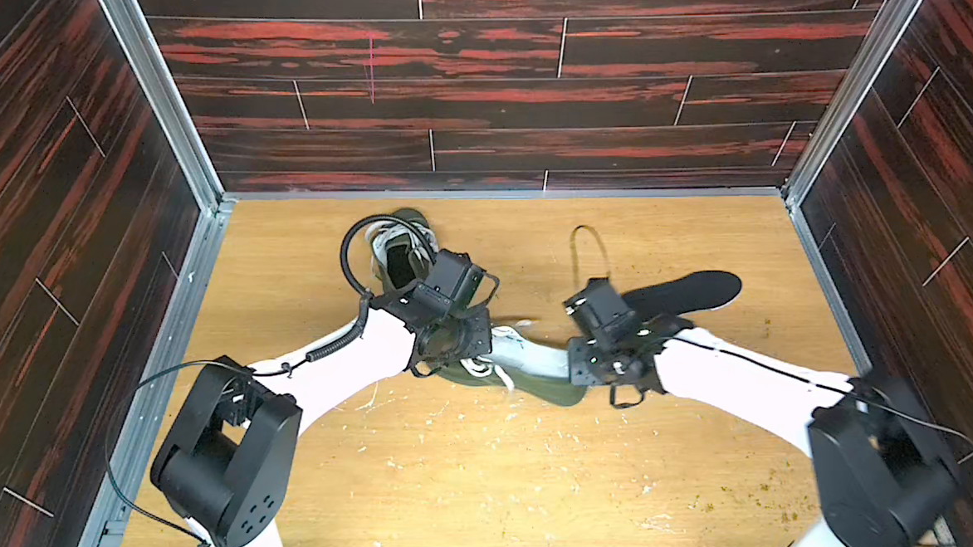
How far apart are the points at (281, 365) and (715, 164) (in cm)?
96.3
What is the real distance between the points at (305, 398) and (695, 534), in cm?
60.8
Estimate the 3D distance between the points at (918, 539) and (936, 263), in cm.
56.8
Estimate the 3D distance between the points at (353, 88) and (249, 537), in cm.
75.9
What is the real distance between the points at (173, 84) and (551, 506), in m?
0.928
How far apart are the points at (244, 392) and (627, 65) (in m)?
0.810
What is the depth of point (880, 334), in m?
1.006
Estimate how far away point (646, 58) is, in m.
1.017
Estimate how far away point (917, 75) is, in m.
0.912
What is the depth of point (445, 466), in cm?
88.7
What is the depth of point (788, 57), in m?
1.012
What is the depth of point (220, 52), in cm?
100.4
